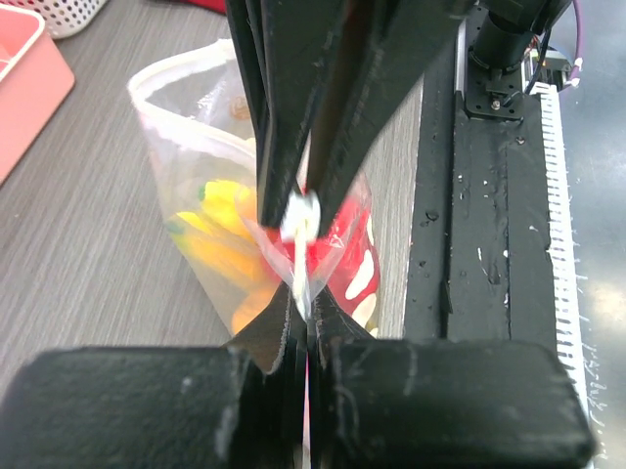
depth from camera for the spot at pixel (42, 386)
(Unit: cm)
Around 3.2 centimeters.

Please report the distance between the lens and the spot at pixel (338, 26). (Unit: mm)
The depth is 80 millimeters.

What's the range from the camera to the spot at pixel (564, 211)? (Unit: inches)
Close to 16.5 inches.

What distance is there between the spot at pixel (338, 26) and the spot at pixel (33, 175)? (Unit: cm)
Straight line: 49.6 centimeters.

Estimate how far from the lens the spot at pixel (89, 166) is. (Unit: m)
Somewhere near 0.450 meters.

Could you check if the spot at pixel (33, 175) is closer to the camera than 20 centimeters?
No

